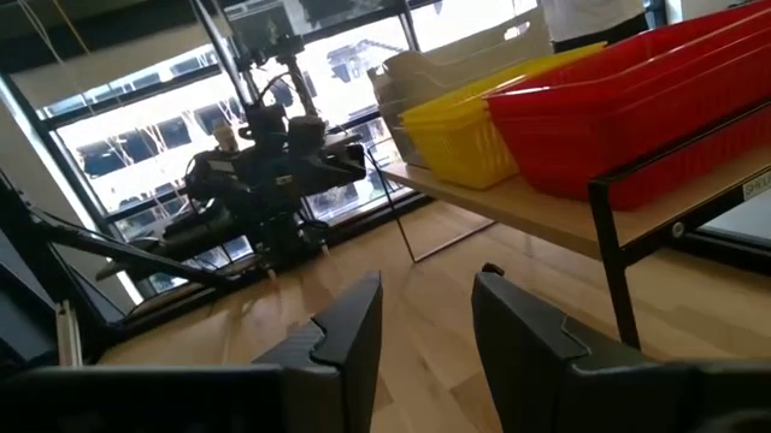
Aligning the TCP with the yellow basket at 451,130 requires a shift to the right.
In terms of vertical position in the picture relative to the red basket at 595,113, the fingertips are further down.
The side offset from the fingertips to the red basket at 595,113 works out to 8.5 cm right.
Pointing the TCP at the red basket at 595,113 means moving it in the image up.
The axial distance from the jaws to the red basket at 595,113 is 9.3 cm.
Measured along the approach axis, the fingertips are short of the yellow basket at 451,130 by 20.0 cm.
